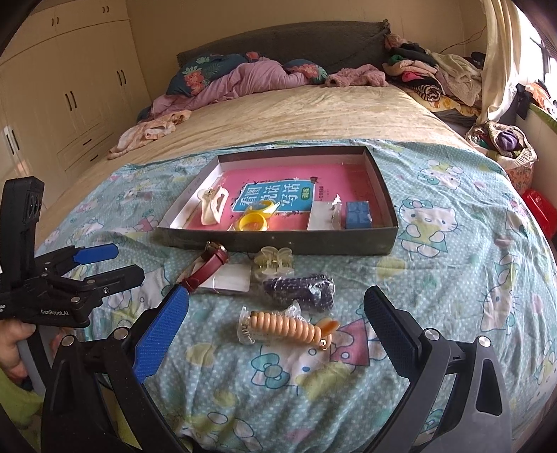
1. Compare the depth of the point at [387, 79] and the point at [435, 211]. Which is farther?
the point at [387, 79]
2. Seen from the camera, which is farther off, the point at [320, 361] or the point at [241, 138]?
the point at [241, 138]
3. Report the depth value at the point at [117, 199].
approximately 45.9 cm
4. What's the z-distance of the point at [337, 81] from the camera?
approximately 111.6 cm
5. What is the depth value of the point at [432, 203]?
approximately 26.7 cm
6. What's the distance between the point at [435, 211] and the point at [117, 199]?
approximately 68.1 cm
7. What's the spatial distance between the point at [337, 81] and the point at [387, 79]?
approximately 64.3 cm
